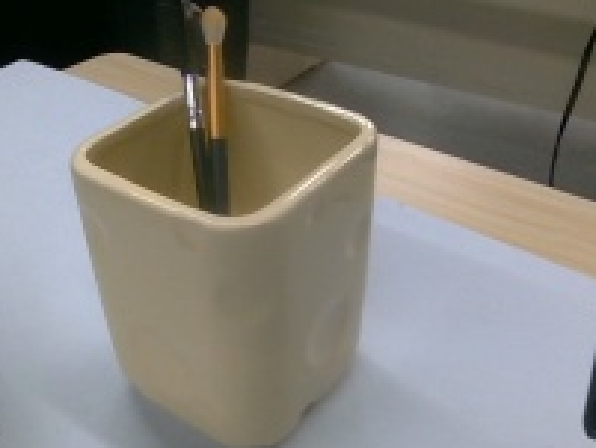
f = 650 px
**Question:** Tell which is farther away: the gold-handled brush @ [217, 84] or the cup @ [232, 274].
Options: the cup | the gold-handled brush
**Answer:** the gold-handled brush

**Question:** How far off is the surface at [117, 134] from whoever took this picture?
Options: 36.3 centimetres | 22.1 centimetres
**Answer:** 22.1 centimetres

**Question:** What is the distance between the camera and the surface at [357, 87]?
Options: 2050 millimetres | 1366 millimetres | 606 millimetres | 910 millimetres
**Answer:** 2050 millimetres

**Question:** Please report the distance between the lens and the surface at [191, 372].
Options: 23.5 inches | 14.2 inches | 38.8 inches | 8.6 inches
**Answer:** 8.6 inches

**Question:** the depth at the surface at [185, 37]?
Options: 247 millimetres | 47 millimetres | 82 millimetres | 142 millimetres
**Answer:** 247 millimetres

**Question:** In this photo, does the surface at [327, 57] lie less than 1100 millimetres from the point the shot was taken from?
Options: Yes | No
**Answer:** No

